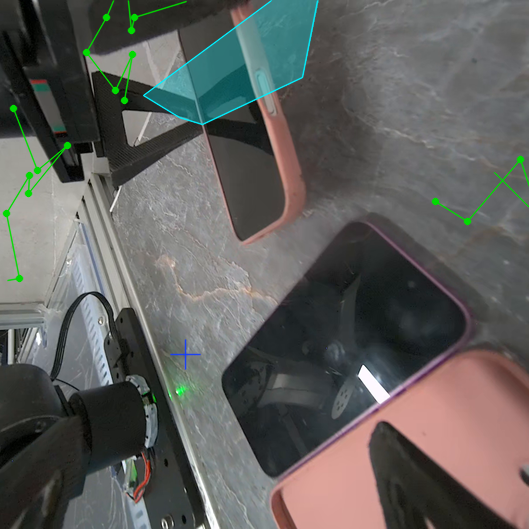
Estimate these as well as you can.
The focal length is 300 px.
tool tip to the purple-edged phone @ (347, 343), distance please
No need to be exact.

9 centimeters.

